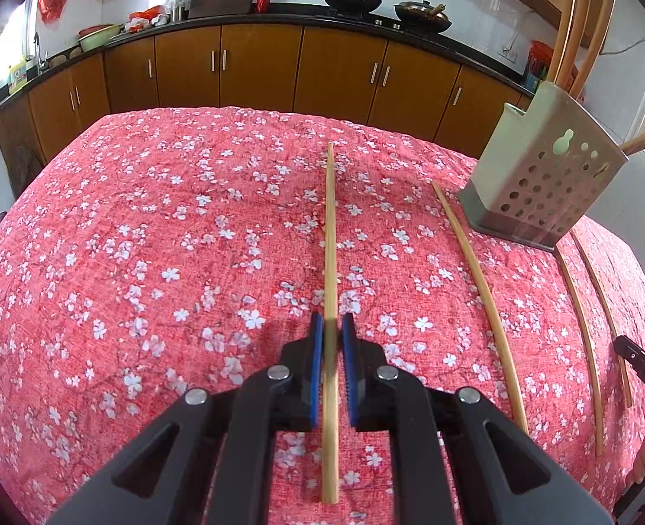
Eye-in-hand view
Can you see a chopstick? Yes or no? yes
distance from camera to the cloth located at (x=158, y=234) in mm? No need to be exact. Answer absent if you can't see it. 148 mm
